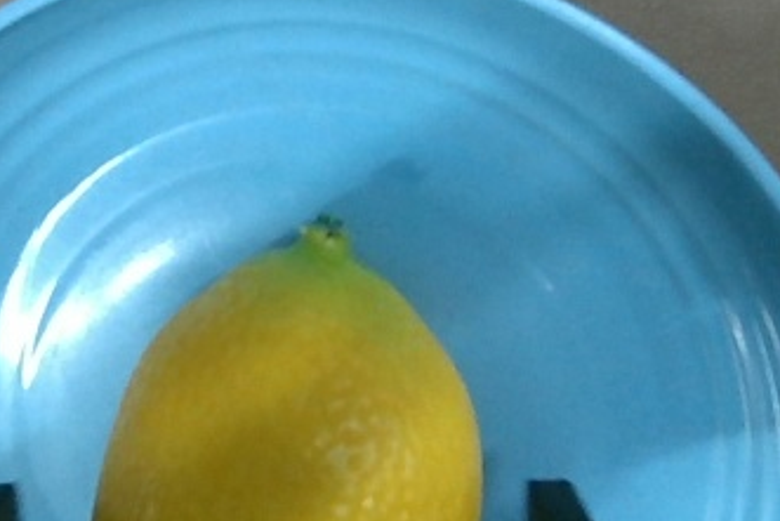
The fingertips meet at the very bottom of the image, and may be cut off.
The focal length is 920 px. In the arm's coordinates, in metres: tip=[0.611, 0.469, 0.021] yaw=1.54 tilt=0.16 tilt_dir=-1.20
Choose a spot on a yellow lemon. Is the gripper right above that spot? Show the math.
Yellow lemon: at (283, 493)
Going straight down, the gripper lands at: (275, 498)
Offset right in the picture ≈ 0.008 m
Offset up in the picture ≈ 0.021 m
Picture right, in the arm's axes = (cos(yaw), sin(yaw)) = (cos(1.54), sin(1.54)) = (0.031, 1.000)
Picture up, in the arm's axes = (-sin(yaw), cos(yaw)) = (-1.000, 0.031)
Move = offset right · picture right + offset up · picture up = 0.008 · (0.031, 1.000) + 0.021 · (-1.000, 0.031) = (-0.021, 0.009) m
New position = tip + move = (0.611, 0.469) + (-0.021, 0.009) = (0.590, 0.478) m
Length of the move = √((-0.021)² + 0.009²) = 0.023 m
Lined up (within 0.02 m)? 0.023 ≥ 0.02, so no
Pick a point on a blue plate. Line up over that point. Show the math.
Blue plate: at (611, 210)
Going straight down, the gripper lands at: (275, 498)
Offset right in the picture ≈ 0.057 m
Offset up in the picture ≈ 0.053 m
Picture right, in the arm's axes = (cos(yaw), sin(yaw)) = (cos(1.54), sin(1.54)) = (0.031, 1.000)
Picture up, in the arm's axes = (-sin(yaw), cos(yaw)) = (-1.000, 0.031)
Move = offset right · picture right + offset up · picture up = 0.057 · (0.031, 1.000) + 0.053 · (-1.000, 0.031) = (-0.051, 0.059) m
New position = tip + move = (0.611, 0.469) + (-0.051, 0.059) = (0.560, 0.528) m
Length of the move = √((-0.051)² + 0.059²) = 0.078 m
Lined up already (within 0.02 m)? 0.078 ≥ 0.02, so no
